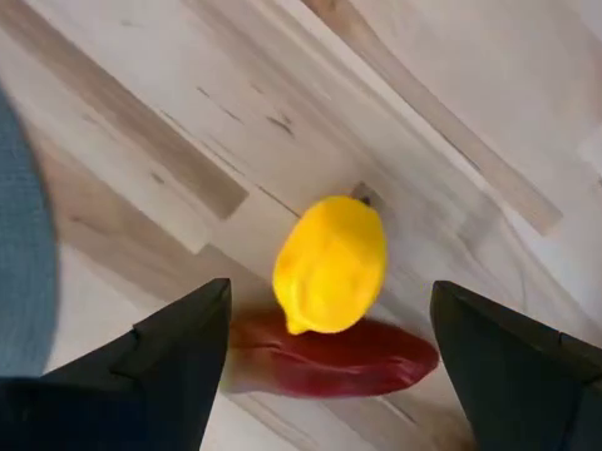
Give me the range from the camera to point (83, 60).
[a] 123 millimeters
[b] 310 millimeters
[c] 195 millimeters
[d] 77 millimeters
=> c
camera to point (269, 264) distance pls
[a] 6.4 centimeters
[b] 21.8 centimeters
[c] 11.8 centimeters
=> b
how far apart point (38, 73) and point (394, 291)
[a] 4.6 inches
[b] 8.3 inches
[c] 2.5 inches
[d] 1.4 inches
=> b
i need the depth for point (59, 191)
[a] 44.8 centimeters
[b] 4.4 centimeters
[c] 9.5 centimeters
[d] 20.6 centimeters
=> d
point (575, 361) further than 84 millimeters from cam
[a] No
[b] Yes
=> a
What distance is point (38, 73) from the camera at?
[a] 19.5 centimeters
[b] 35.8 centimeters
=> a
